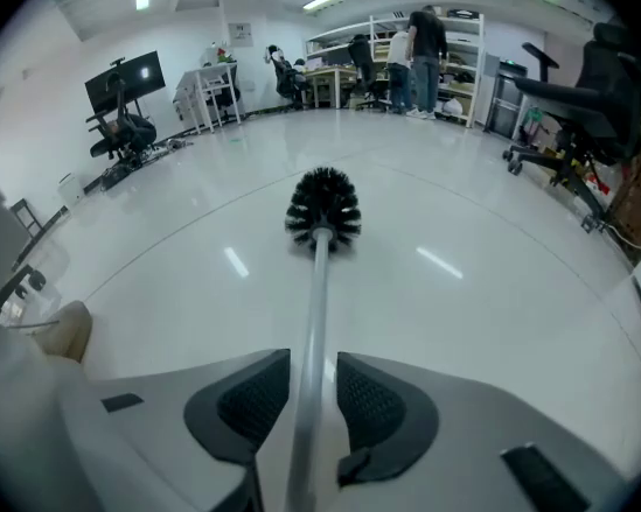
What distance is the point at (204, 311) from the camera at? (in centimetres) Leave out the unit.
14.6
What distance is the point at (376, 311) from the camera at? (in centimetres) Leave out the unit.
14.4
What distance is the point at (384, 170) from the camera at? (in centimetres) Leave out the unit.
36.2
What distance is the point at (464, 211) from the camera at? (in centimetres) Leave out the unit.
25.1
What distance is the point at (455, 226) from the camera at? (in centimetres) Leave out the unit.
22.2
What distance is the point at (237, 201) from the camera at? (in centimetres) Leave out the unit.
29.0
